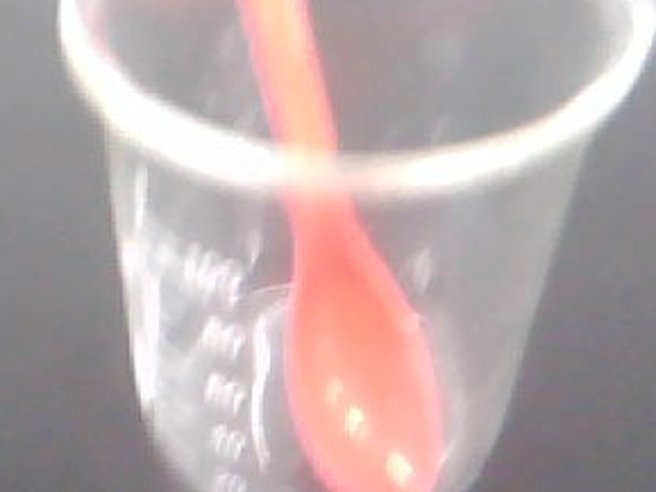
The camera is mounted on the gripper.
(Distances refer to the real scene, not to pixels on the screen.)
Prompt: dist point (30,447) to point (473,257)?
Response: approximately 3 in

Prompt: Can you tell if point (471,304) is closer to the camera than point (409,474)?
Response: yes

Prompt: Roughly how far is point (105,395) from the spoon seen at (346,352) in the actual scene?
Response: approximately 2 in

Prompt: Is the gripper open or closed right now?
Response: I can't tell, because no gripper fingers or jaws are visible in the photo.

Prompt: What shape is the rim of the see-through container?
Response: It is round, appearing as an oval from this angle.

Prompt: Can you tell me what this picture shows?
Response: A slightly blurry close-up shows a reddish-orange plastic spoon and a clear cup with measurement markings against a dark grey background.

